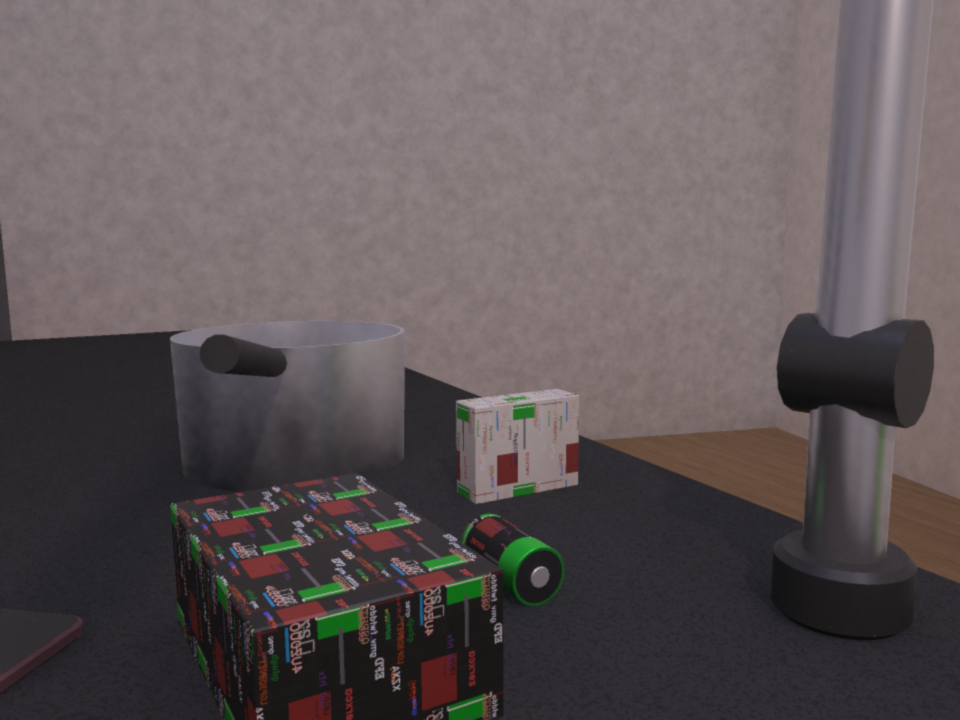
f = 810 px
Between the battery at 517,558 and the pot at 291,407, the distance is 10.4 in.
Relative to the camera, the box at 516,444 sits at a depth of 24.2 in.
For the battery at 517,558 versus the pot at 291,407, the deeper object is the pot.
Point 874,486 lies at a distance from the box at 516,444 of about 10.7 in.
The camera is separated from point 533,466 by 24.6 in.
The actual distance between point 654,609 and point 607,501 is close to 7.0 in.
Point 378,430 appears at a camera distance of 26.5 in.
